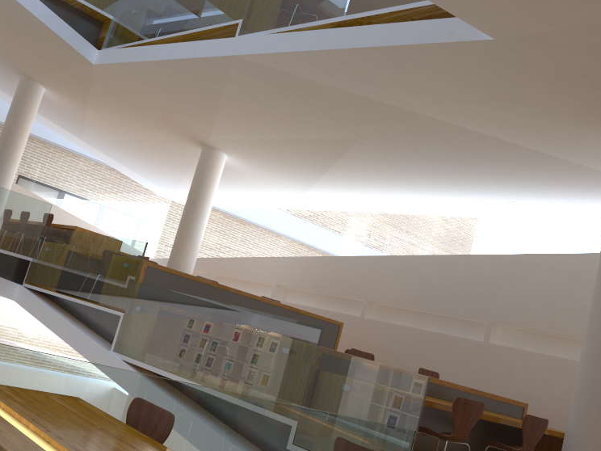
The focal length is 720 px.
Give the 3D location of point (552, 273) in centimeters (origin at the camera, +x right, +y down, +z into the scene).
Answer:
(303, 58, 858)

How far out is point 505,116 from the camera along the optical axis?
686 cm

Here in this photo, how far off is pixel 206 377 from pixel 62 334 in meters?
2.69

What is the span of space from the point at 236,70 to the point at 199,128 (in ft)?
9.91

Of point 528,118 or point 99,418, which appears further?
point 528,118

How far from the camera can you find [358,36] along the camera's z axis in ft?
21.1

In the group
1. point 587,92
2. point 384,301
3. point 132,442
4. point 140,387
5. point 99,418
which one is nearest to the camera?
point 132,442

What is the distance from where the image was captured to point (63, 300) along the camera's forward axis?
9184mm

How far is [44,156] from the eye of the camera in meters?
14.4

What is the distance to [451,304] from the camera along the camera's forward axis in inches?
375

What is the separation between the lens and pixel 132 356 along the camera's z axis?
739cm

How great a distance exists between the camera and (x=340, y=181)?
10.9 m

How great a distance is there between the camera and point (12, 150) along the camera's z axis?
11.9m

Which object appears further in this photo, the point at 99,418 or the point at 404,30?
the point at 404,30

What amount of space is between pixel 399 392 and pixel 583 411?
1849mm

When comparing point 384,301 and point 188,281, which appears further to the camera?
point 384,301

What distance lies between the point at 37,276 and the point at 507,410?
6015 mm

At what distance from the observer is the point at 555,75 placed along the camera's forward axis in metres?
5.64

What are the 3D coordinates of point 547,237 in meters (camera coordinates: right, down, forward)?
(3.08, 0.15, 8.93)

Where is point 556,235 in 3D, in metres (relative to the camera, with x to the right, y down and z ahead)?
(3.17, 0.12, 8.83)

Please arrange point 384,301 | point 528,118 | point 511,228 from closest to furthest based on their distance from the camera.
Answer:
point 528,118, point 511,228, point 384,301

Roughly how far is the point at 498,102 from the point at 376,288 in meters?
4.61

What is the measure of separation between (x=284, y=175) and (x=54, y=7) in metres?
4.25
